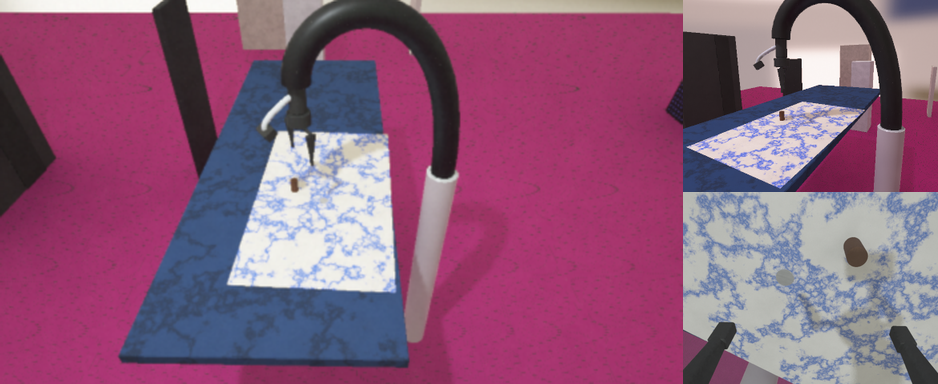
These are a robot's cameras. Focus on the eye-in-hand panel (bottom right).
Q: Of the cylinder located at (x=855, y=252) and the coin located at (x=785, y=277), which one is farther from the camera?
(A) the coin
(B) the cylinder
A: (A) the coin
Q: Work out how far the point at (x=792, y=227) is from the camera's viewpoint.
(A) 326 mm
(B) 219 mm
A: (B) 219 mm
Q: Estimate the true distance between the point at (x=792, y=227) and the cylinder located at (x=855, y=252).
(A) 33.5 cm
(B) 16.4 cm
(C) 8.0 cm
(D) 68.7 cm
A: (C) 8.0 cm
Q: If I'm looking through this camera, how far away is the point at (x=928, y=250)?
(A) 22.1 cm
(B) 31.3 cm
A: (A) 22.1 cm
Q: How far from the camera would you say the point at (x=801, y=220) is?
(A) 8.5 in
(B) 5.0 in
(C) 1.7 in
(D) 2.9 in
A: (A) 8.5 in
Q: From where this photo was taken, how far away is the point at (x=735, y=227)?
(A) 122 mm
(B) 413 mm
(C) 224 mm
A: (C) 224 mm
